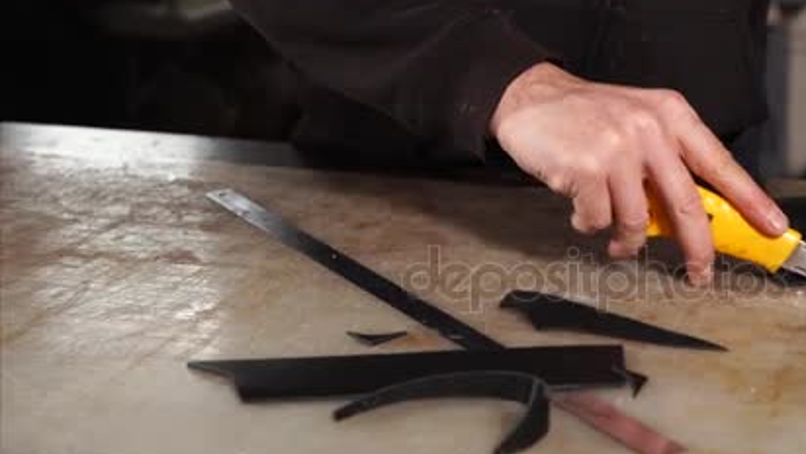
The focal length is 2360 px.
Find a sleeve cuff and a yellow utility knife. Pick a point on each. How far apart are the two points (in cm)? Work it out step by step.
Sleeve cuff: pixel (484, 79), depth ≈ 133.3 cm
Yellow utility knife: pixel (750, 239), depth ≈ 134.9 cm
Difference across the image ≈ 17.7 cm
Depth difference = 134.9 − 133.3 = 1.6 cm
Total distance = √(difference across the image² + depth difference²) = √(17.7² + 1.6²) = 17.8 cm
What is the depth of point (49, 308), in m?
1.320
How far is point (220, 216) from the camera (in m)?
1.483
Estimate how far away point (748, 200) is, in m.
1.330
